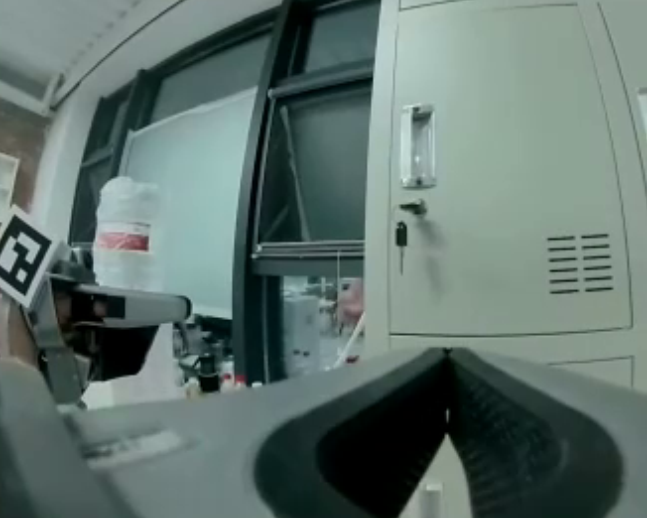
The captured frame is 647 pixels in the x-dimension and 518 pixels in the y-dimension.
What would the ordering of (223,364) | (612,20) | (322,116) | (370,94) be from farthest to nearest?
(223,364) → (322,116) → (370,94) → (612,20)

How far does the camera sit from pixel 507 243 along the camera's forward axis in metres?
0.268

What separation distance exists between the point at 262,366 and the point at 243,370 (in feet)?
0.377

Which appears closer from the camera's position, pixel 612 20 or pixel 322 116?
pixel 612 20

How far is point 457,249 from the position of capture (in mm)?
298

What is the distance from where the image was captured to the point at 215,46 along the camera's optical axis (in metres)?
1.966

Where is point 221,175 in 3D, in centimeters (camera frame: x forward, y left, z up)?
(170.7, 58.2, 43.7)

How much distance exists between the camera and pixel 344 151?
4.506 feet

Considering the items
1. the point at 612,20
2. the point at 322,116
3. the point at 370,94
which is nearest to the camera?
the point at 612,20

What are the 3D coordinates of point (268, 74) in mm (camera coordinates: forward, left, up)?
(1451, 344, 925)

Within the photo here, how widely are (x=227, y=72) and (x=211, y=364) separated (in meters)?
1.719

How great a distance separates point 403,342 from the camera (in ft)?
1.084

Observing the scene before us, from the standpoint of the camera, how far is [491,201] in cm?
27.7

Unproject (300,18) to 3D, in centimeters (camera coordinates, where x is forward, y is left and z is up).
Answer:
(154.2, 25.4, 141.1)

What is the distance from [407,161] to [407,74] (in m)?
0.127

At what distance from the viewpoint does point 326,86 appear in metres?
1.299

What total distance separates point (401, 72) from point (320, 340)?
1.449m

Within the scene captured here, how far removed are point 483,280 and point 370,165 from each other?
0.195 metres

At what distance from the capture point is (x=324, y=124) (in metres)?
1.433

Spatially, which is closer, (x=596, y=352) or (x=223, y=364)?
(x=596, y=352)

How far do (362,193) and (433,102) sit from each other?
39.83 inches

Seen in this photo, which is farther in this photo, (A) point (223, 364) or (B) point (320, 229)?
(A) point (223, 364)

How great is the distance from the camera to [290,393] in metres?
0.082
